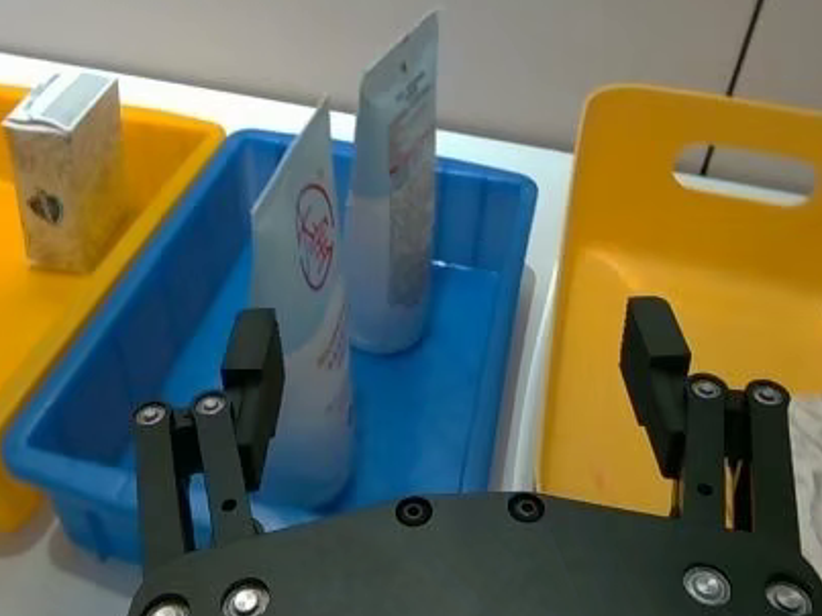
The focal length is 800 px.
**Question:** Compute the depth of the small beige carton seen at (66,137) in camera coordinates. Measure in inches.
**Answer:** 15.1 inches.

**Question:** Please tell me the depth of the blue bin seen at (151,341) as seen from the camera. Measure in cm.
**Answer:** 37.8 centimetres.

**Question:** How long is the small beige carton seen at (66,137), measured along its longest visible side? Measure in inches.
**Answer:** 4.3 inches.

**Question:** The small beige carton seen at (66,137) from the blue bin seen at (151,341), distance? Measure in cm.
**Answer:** 10.7 centimetres.

